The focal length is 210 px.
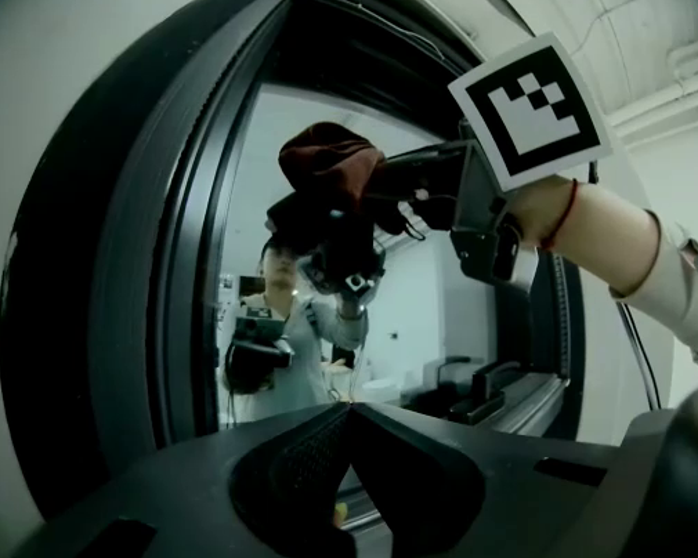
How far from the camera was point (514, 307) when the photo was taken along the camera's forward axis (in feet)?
1.552

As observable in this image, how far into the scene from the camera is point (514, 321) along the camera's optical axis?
18.42 inches

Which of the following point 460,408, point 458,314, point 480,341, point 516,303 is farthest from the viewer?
point 458,314

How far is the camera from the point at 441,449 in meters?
0.051

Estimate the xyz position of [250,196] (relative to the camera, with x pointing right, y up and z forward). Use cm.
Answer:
(-121.2, 105.1, 241.9)

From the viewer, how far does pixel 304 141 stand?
0.147 m

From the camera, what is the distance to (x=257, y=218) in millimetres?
2832

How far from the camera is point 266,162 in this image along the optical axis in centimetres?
194.9

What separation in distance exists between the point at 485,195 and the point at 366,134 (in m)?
1.946

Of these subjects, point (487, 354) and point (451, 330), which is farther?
point (451, 330)

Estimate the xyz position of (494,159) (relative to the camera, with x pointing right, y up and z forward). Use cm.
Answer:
(7.6, 6.5, 9.2)

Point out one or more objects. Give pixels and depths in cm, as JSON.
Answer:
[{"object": "cloth", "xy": [329, 162], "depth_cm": 15.1}]

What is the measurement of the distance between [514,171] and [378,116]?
0.642 metres

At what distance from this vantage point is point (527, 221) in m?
0.120

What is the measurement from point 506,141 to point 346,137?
0.124 meters

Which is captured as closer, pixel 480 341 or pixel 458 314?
pixel 480 341

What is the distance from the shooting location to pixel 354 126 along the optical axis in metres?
1.564

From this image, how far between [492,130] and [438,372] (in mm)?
324
